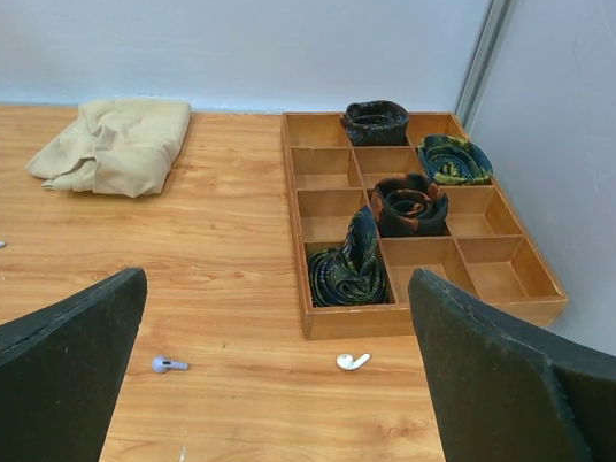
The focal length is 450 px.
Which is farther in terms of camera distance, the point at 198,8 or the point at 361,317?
the point at 198,8

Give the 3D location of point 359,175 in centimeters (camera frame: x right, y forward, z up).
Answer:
(6.3, 55.8, 6.9)

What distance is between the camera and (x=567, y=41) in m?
0.504

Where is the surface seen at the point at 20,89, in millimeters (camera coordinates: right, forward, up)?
(-485, 727, 239)

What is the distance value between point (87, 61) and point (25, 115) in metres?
0.131

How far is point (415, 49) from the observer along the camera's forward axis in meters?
0.696

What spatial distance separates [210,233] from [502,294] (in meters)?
0.342

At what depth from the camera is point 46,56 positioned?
689 millimetres

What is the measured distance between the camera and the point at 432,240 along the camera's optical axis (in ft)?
1.611

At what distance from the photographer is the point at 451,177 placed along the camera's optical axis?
553 millimetres

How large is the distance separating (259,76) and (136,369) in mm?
496

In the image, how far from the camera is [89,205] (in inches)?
22.08

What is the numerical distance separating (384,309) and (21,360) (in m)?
0.368

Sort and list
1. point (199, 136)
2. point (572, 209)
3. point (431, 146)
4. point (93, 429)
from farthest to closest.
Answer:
1. point (199, 136)
2. point (431, 146)
3. point (572, 209)
4. point (93, 429)

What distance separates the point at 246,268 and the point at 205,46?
38.4 centimetres

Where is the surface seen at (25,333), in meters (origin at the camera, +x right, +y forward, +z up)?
(-0.057, 0.089, -0.021)

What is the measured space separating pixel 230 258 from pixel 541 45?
461mm

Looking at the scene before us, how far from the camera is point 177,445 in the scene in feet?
1.226

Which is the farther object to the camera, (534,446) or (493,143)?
(493,143)

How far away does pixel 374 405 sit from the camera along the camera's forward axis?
409mm

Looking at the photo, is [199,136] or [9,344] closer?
[9,344]

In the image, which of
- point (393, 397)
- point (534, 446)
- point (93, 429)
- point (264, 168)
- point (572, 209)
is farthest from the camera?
point (264, 168)

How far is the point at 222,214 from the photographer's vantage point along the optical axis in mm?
567
